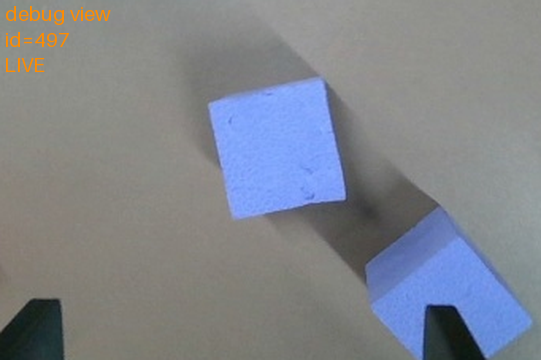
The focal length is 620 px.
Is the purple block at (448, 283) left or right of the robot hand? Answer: Right
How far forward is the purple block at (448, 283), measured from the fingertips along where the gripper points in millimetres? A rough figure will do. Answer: 140 mm
